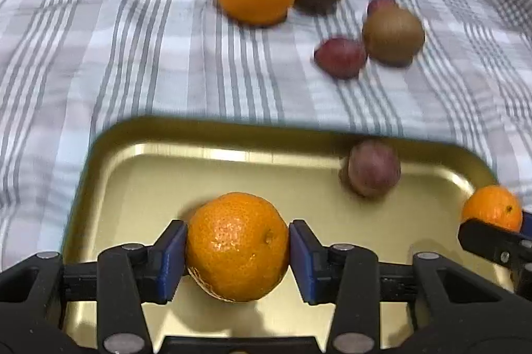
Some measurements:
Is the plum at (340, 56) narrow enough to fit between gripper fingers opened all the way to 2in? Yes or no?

yes

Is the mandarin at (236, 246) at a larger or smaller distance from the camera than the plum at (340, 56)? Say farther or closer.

closer

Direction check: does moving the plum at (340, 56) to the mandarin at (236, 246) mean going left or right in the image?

left

